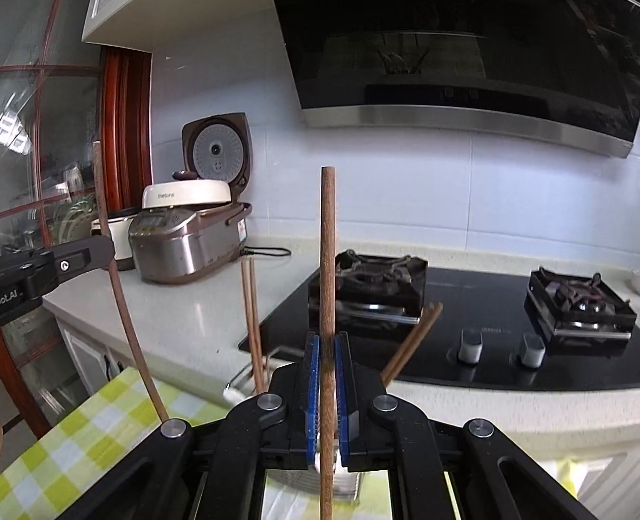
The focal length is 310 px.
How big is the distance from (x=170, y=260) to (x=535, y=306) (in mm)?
829

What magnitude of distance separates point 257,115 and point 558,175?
3.004ft

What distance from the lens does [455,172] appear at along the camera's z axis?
0.744 metres

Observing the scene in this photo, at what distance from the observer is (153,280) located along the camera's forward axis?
71.2 centimetres

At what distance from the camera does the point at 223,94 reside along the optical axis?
0.893m

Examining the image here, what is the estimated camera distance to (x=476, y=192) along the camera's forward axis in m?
0.740

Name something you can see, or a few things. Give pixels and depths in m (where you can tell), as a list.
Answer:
- checked cloth (75, 442)
- stove (473, 332): 0.400 m
- rack (269, 377)

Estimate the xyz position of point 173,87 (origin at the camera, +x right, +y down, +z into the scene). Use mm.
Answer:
(-563, -666, 947)

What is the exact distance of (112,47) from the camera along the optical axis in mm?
811

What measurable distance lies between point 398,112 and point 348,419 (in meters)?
0.729

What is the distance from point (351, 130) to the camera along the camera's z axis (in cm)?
80.4

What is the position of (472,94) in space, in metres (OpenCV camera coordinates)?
(0.337, -0.371, 0.552)

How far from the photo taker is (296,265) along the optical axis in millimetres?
825

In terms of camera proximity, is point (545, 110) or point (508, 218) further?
point (508, 218)

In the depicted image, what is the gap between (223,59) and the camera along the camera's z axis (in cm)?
85.1

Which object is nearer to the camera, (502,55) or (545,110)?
(502,55)

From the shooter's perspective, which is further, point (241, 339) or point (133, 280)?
point (133, 280)

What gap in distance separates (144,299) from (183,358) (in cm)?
30.0
